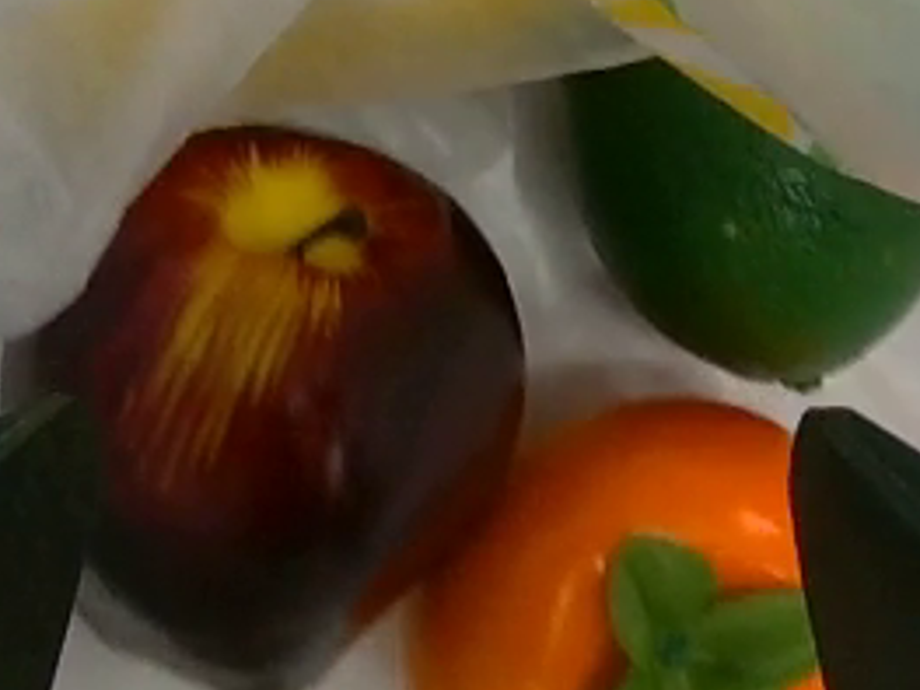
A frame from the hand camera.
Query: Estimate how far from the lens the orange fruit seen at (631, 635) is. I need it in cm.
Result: Approx. 21.9 centimeters.
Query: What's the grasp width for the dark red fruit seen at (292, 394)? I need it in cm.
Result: Approx. 7.1 centimeters.
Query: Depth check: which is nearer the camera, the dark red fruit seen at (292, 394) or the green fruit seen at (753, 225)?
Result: The dark red fruit.
